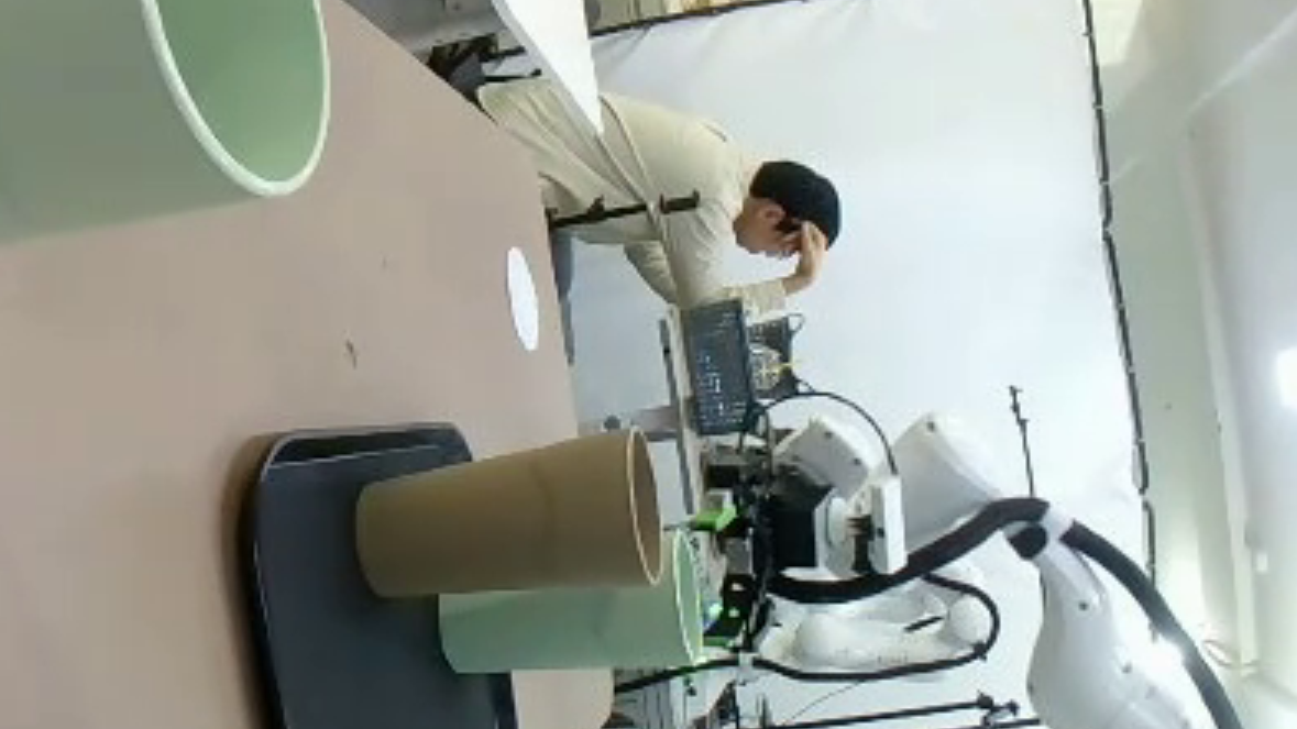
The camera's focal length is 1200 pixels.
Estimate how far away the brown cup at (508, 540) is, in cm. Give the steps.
True size ≈ 6.9 cm
Endpoints: (505, 458), (511, 590)
Size in pixels = √((511 - 505)² + (590 - 458)²) = 132 px
Distance from the camera = focal length · true size / size in pixels = 1200 · 6.9 / 132 = 62.7 cm
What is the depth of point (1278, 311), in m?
3.26
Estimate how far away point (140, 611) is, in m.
0.44
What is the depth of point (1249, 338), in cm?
349.7
